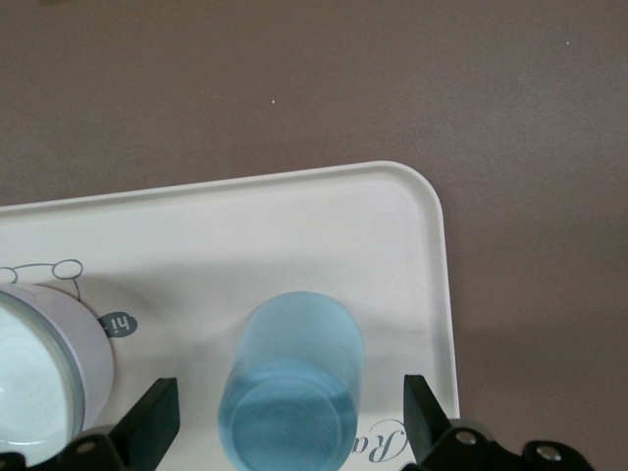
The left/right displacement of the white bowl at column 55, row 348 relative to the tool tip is 0.113 metres to the left.
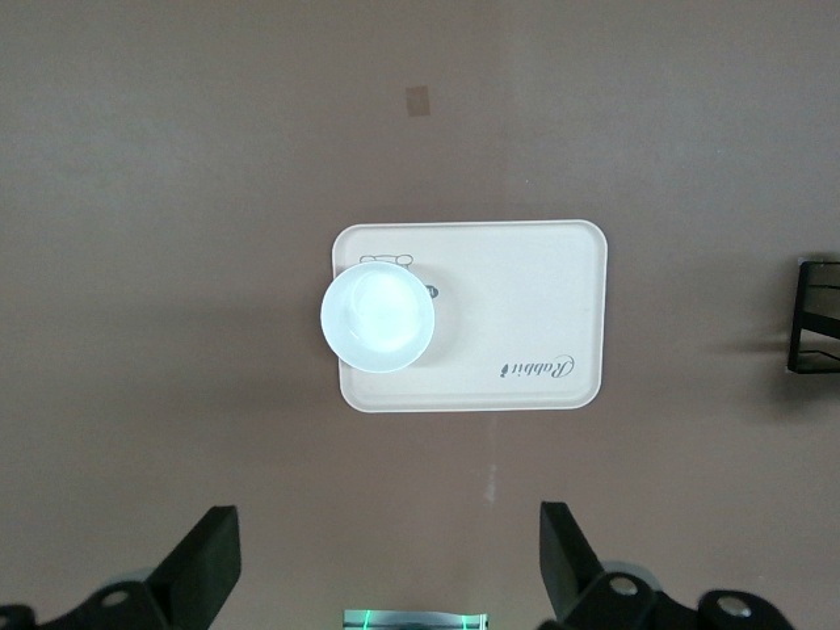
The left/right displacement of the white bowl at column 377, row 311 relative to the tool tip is 0.043 metres to the left.
